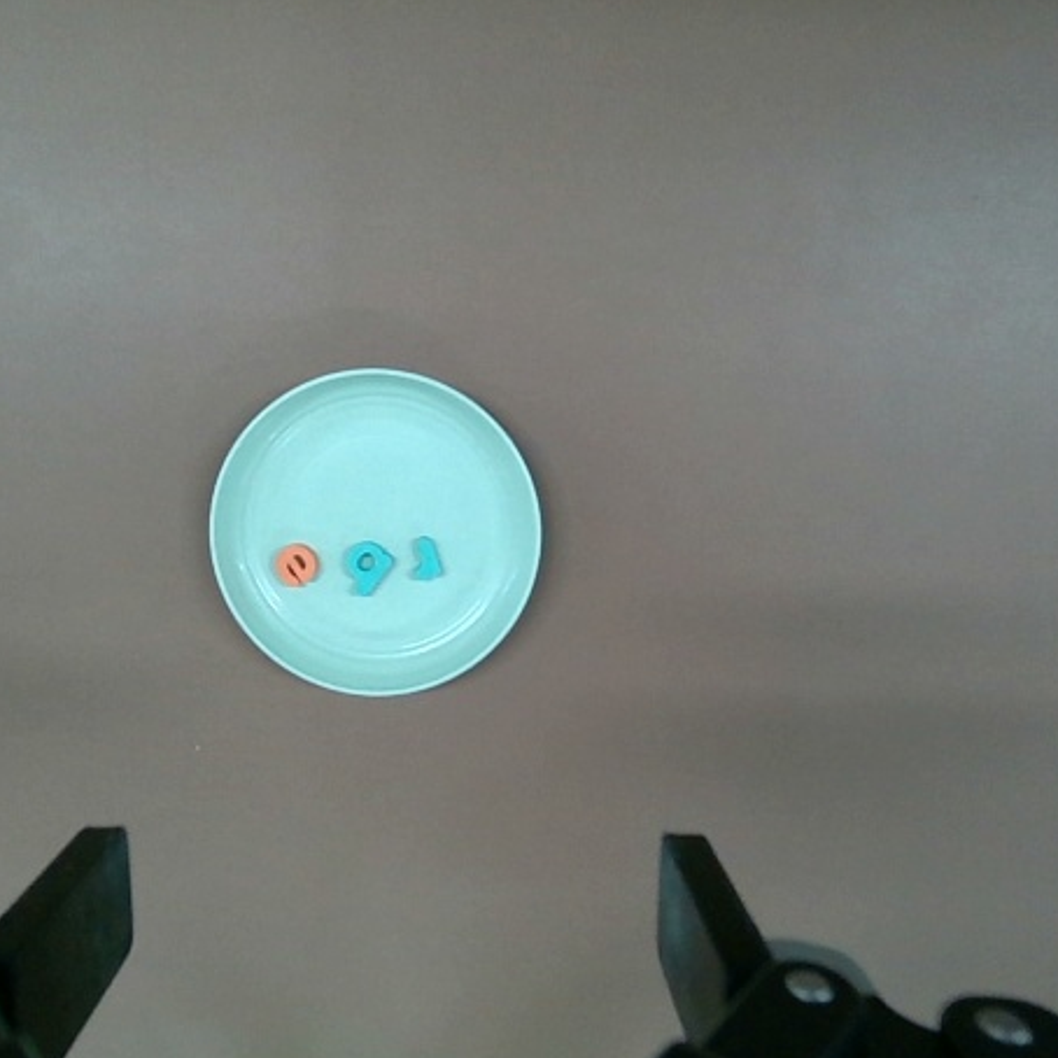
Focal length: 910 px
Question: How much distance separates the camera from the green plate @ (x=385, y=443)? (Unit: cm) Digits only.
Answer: 55.2

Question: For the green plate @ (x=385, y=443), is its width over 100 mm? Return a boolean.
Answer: true

